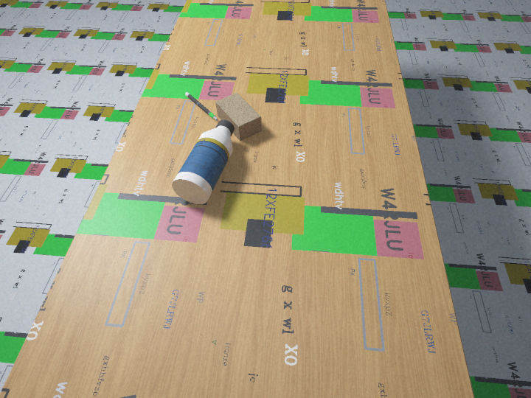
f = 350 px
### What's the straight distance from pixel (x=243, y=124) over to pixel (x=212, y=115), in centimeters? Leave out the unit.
9

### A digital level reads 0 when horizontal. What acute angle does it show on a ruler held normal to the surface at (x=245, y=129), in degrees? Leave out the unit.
0

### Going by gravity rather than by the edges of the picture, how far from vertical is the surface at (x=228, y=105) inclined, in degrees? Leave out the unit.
90

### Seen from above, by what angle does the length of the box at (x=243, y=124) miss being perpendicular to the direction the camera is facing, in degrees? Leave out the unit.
56

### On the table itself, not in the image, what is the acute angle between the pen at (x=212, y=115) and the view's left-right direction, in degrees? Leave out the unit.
49

